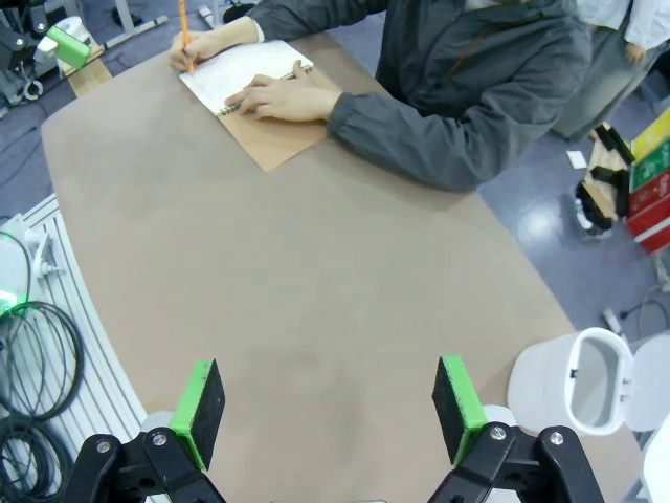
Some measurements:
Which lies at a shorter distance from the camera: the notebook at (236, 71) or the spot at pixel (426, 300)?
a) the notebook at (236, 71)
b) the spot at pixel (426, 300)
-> b)
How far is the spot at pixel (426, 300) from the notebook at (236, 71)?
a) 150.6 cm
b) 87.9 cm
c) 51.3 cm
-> c)
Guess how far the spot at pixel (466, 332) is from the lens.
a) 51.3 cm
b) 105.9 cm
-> a)
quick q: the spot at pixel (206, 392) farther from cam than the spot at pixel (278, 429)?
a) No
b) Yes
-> a)
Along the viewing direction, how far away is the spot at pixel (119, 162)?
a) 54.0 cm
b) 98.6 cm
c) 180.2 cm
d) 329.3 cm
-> a)
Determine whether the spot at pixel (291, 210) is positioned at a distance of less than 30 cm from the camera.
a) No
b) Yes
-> a)
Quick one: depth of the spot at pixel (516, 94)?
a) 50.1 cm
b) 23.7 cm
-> a)
